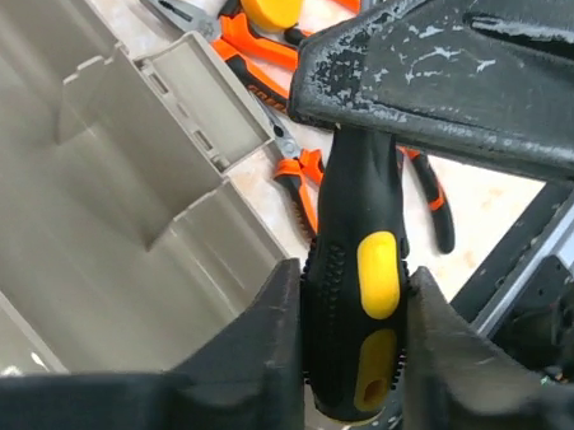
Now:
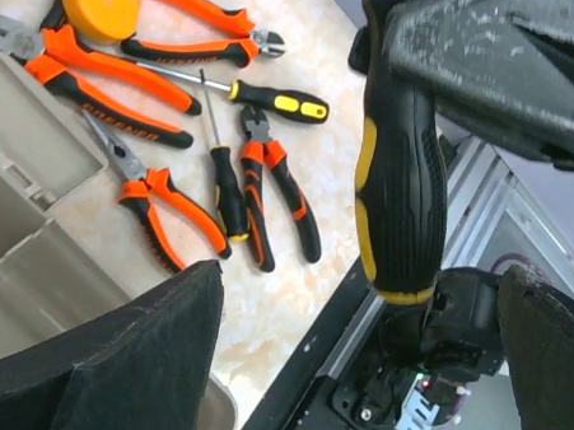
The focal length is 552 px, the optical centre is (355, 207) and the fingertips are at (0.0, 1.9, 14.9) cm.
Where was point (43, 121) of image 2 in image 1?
[223, 94]
